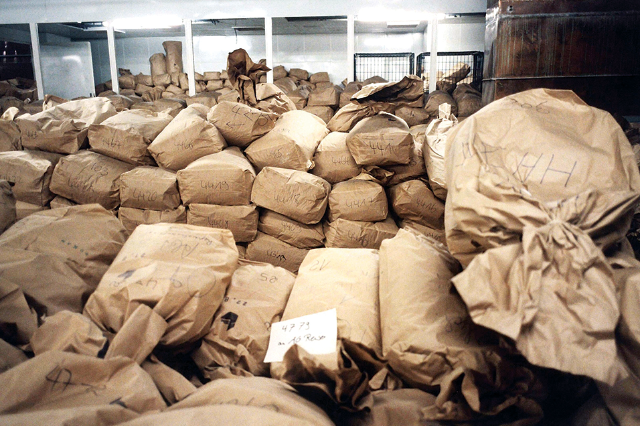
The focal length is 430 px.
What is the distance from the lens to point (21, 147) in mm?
2127

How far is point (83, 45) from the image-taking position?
5340mm

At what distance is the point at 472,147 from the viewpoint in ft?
2.99

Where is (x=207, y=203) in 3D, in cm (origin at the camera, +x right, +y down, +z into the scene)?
(-51, -4, 196)

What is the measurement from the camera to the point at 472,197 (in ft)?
2.77

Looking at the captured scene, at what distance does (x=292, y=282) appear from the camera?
55.7 inches

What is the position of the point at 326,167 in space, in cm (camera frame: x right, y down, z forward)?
(3, -23, 215)

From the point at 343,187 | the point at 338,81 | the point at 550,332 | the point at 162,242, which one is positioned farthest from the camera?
the point at 338,81

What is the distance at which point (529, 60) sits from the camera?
2.51 metres

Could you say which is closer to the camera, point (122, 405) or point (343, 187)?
point (122, 405)

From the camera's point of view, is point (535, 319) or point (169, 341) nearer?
point (535, 319)

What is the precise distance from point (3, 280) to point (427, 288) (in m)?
1.06

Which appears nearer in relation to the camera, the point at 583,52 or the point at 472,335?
the point at 472,335

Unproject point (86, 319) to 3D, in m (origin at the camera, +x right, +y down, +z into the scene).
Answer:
(-0.54, 0.25, 1.00)

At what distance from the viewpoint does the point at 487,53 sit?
281 cm

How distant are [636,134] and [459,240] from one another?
146 centimetres

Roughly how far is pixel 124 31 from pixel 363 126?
16.3ft

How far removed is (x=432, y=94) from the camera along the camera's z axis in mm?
3600

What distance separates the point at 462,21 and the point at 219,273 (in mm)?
4866

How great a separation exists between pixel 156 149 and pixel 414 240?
1322mm

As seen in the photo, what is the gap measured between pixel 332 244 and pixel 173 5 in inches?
155

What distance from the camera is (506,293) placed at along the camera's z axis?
74 centimetres

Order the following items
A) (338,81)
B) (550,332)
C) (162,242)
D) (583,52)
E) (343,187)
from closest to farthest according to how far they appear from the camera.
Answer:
(550,332) → (162,242) → (343,187) → (583,52) → (338,81)
